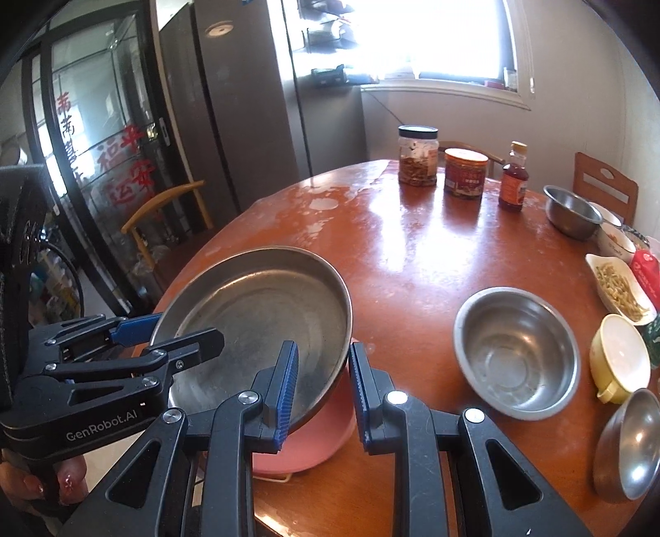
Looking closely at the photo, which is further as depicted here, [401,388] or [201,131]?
[201,131]

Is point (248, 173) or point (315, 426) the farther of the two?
point (248, 173)

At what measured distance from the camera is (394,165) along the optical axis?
2.248 feet

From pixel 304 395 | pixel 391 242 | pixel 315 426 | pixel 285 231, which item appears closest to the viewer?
pixel 304 395

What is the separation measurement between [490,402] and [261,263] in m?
0.21

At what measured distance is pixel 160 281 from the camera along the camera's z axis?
37.67 inches

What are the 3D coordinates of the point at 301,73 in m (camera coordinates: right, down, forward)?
(-0.094, -0.814, 0.745)

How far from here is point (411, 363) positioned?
0.754 feet

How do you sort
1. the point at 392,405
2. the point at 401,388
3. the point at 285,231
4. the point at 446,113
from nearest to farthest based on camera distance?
the point at 392,405, the point at 401,388, the point at 285,231, the point at 446,113

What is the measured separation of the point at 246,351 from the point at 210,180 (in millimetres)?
1452

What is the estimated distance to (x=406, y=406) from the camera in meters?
0.07

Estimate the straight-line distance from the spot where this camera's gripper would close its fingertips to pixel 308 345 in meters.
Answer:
0.02

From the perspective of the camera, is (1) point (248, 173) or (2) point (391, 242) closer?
(2) point (391, 242)

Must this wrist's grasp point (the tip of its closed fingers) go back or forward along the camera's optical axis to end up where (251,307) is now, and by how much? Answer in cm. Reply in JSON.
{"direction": "forward", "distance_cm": 4.6}

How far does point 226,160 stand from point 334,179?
2.611 ft

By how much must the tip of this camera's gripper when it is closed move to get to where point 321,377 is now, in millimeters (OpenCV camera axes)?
(-3, 14, 0)

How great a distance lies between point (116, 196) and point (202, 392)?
1.64 metres

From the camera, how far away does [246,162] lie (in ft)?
3.47

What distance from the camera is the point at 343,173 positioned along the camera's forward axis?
66.3 centimetres

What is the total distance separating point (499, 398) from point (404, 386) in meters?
0.10

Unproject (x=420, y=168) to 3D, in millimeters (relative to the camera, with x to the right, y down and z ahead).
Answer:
(218, -262, 518)

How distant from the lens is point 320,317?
0.508 feet

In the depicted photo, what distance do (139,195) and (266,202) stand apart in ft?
4.19

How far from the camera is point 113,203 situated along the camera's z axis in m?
1.09

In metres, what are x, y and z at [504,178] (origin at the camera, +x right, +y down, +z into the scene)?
(0.377, -0.218, 0.407)

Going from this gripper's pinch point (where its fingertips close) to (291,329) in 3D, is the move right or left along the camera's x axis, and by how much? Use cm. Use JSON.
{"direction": "left", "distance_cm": 2.2}

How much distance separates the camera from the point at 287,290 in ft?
0.58
